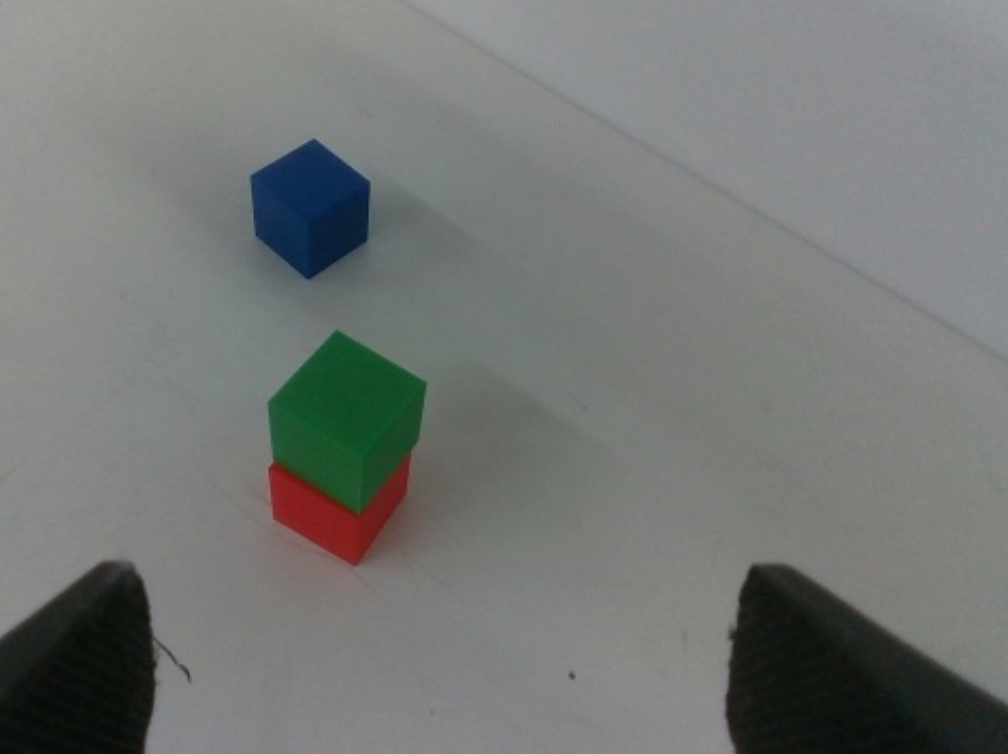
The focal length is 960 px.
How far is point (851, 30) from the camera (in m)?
0.545
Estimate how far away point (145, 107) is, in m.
0.670
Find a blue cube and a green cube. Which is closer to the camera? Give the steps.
Blue cube: at (307, 190), depth ≈ 54.9 cm
Green cube: at (346, 410), depth ≈ 40.9 cm
Comparison: 40.9 < 54.9
Answer: green cube
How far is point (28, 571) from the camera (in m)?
0.462
